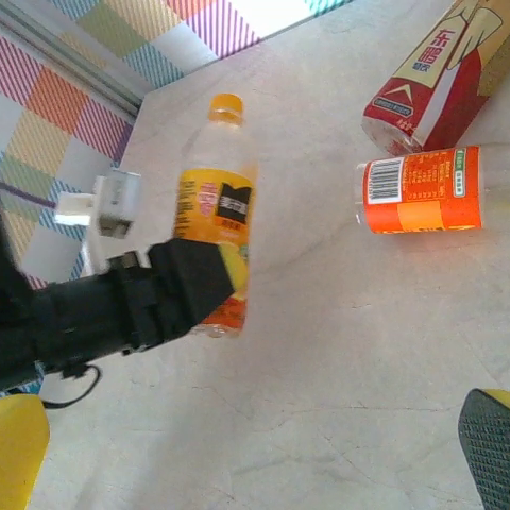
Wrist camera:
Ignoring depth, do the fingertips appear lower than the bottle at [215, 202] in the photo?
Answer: yes
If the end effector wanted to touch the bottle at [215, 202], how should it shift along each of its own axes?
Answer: 2.6 cm to the left; 2.6 cm down; 22.1 cm forward
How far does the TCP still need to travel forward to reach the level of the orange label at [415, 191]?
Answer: about 21.1 cm
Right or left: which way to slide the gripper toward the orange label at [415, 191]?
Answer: right
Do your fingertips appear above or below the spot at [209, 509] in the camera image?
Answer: above
